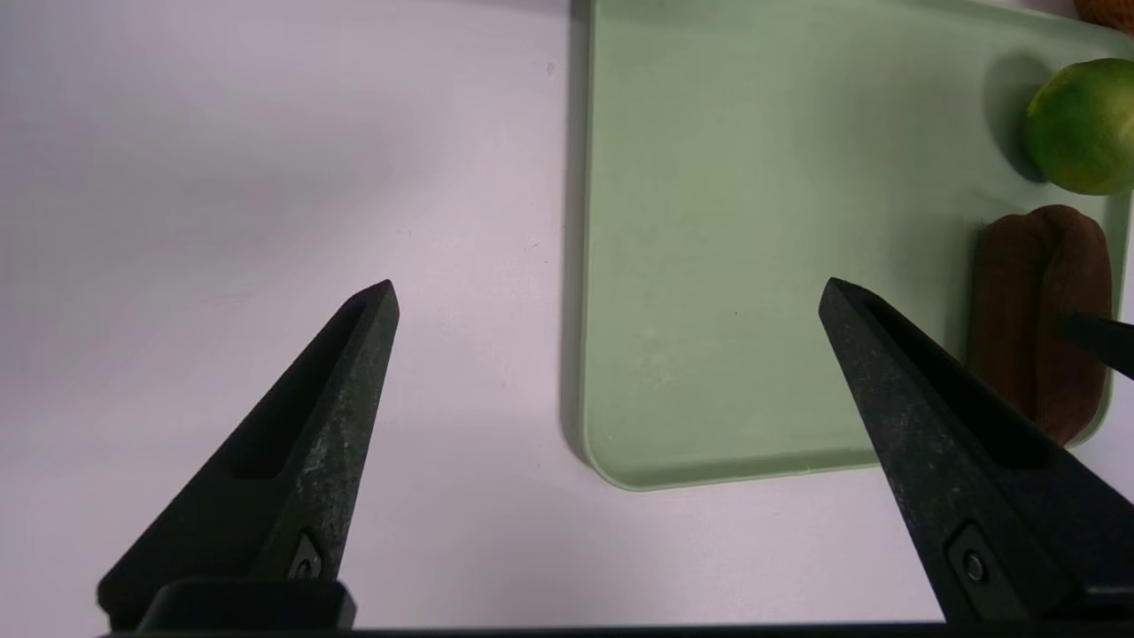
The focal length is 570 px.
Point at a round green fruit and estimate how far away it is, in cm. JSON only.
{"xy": [1083, 125], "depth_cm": 31.1}
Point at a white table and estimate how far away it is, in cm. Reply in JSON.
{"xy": [222, 176], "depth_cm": 22.8}
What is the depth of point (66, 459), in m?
0.220
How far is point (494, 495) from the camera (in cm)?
27.1
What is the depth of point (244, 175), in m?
0.230
